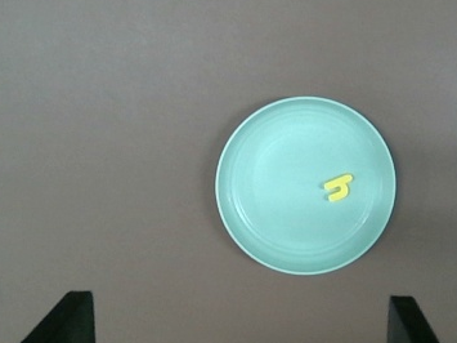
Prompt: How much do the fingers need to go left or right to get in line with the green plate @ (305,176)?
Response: 1.8 in to the right

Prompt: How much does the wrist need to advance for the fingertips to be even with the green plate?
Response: 16.1 in

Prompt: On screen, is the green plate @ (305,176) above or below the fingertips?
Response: above

